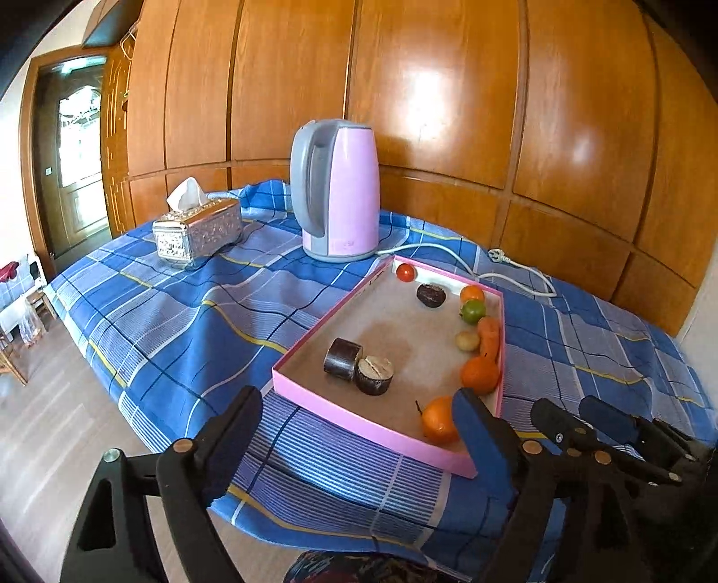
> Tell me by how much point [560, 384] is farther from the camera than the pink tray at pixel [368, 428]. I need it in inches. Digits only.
3.2
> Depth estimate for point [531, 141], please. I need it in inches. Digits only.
16.3
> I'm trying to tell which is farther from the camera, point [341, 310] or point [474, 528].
point [341, 310]
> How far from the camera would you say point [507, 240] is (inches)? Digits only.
21.8
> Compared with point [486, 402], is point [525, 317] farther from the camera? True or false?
true
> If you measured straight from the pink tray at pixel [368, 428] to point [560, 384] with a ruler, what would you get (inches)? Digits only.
10.4
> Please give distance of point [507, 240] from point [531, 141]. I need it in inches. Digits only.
9.6
